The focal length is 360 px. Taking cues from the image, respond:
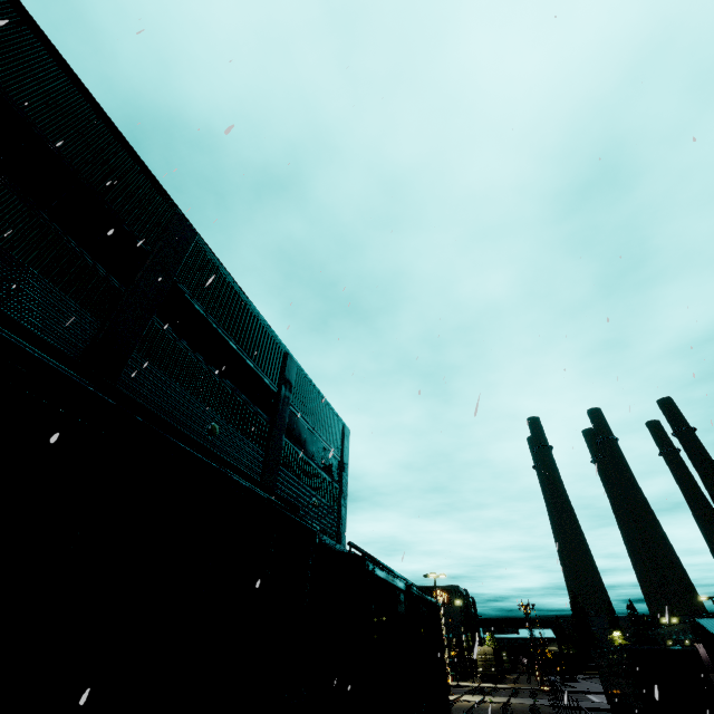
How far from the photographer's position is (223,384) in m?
13.3

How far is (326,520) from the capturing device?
1903 centimetres

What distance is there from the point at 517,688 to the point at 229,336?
2339 inches

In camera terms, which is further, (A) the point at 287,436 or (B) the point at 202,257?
(A) the point at 287,436

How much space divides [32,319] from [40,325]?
0.57ft

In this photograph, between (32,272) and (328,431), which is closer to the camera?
(32,272)

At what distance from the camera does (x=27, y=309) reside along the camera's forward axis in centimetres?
764

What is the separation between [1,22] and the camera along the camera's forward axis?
3.76m

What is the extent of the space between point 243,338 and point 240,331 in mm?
321

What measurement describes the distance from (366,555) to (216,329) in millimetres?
9386

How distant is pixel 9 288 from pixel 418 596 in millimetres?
14909

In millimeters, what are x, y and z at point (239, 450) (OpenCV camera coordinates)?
(-4410, 3490, 13375)

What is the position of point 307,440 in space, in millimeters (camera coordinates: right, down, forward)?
(-2660, 4453, 19125)

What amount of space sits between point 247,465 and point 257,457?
741 mm

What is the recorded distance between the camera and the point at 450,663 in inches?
2260

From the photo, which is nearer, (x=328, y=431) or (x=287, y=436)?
(x=287, y=436)

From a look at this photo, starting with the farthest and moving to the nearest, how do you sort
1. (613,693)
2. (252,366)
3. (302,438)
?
1. (613,693)
2. (302,438)
3. (252,366)

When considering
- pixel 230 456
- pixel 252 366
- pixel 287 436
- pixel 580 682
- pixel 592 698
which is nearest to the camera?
pixel 230 456

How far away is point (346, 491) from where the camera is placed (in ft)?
72.1

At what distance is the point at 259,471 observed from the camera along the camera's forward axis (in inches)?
563

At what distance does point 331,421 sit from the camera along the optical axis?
74.2ft

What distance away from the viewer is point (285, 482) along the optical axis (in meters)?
15.9

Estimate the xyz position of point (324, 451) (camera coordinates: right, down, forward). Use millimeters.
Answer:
(-1924, 5512, 20875)
